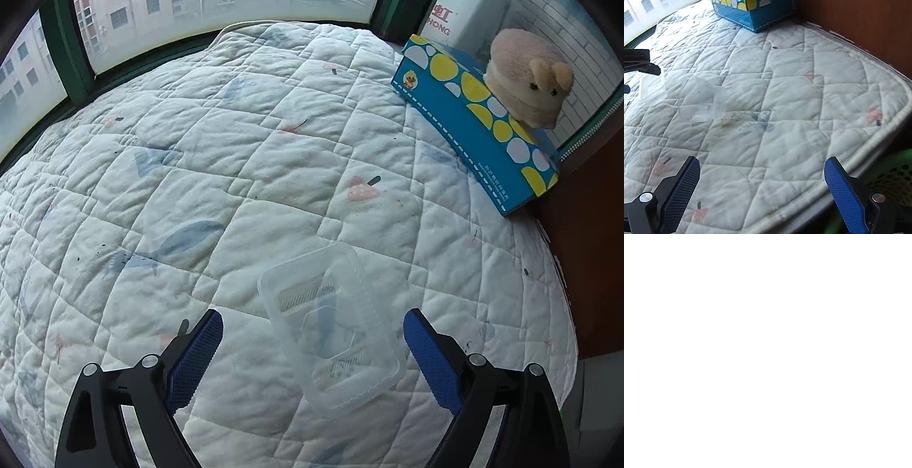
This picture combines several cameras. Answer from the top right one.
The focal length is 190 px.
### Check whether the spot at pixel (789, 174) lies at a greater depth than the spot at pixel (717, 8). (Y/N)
N

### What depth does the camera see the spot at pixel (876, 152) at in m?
roughly 0.184 m

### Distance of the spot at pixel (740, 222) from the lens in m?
roughly 0.165 m

